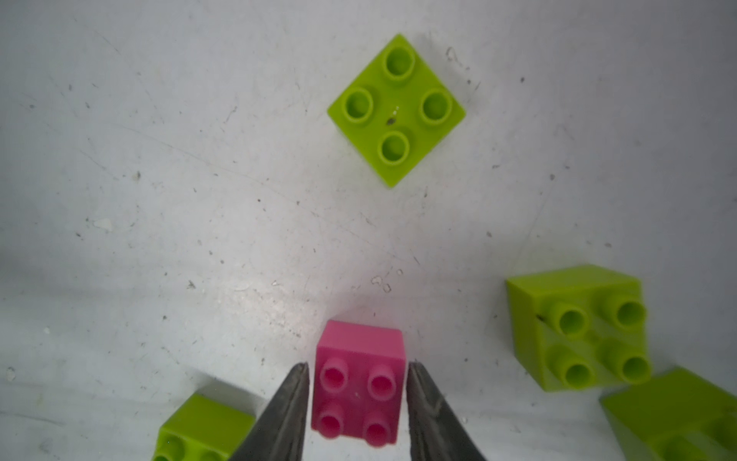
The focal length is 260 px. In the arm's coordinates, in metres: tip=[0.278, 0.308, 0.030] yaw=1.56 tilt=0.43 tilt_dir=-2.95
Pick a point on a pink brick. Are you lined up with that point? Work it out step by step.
Pink brick: pixel (359, 383)
Spot straight below the gripper: (362, 377)
Gap right in the picture: about -0.001 m
Gap up in the picture: about 0.003 m
Picture right, in the arm's axes = (cos(yaw), sin(yaw)) = (cos(1.56), sin(1.56)) = (0.011, 1.000)
Picture up, in the arm's axes = (-sin(yaw), cos(yaw)) = (-1.000, 0.011)
Move = gap right * picture right + gap up * picture up = -0.001 * (0.011, 1.000) + 0.003 * (-1.000, 0.011) = (-0.003, -0.001) m
Target = tip + move = (0.278, 0.308) + (-0.003, -0.001) = (0.275, 0.307) m
Distance to move = sqrt((-0.003)^2 + (-0.001)^2) = 0.003 m
Lined up (within 0.02 m)? 0.003 < 0.02, so yes
